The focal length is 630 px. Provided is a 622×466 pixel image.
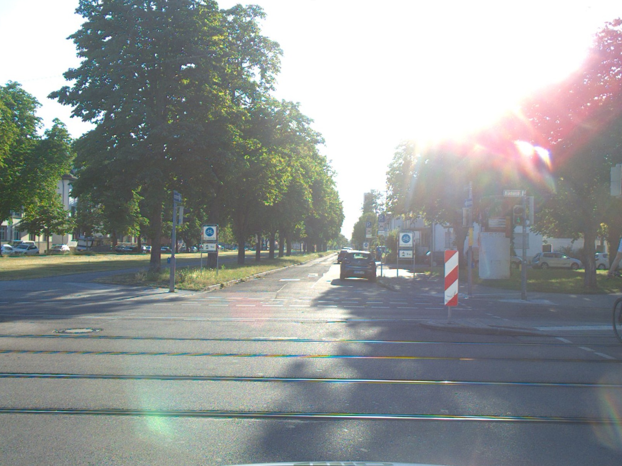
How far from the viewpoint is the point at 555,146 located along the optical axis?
20517 mm

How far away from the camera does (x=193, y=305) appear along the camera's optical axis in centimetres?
1636

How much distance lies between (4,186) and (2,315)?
42383 millimetres

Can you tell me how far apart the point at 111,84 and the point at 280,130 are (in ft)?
41.1

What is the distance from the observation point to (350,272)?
29975mm

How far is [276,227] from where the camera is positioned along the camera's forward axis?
65.1 m

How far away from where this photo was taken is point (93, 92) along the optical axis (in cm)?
2556

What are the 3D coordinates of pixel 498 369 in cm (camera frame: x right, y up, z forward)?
(220, -154, 741)

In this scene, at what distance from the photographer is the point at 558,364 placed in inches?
315

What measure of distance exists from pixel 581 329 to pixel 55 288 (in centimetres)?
1675

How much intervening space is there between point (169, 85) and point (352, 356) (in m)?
18.5

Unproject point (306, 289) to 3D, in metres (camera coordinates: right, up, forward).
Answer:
(-0.16, -2.01, 23.58)

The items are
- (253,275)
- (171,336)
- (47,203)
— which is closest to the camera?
(171,336)

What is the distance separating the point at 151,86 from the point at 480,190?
50.8ft

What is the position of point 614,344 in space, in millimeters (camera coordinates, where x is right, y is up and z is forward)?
(4831, -1690, 9994)

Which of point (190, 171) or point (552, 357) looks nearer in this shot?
point (552, 357)

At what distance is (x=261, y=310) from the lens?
15290 mm

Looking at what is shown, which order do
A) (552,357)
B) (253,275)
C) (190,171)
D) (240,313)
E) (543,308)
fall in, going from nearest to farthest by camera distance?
1. (552,357)
2. (240,313)
3. (543,308)
4. (190,171)
5. (253,275)

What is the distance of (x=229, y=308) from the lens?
15765mm

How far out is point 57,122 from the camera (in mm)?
59079

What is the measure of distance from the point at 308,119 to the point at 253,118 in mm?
4630

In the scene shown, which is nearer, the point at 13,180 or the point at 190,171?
the point at 190,171

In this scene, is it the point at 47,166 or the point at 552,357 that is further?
the point at 47,166
